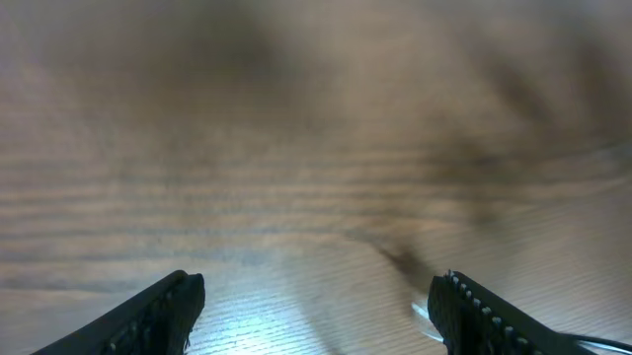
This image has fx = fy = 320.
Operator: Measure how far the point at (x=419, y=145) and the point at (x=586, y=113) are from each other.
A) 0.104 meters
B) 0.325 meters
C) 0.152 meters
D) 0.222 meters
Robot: D
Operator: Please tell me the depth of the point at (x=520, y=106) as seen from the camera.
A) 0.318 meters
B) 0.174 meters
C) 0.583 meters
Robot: A
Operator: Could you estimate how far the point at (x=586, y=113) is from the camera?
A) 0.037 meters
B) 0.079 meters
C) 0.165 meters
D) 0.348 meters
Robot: D
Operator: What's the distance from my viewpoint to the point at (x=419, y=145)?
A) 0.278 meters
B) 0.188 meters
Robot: A
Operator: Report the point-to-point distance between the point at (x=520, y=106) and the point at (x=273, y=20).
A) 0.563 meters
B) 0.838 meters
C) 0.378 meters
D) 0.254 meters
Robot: D
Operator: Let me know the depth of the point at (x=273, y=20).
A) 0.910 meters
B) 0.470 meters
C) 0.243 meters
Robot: C
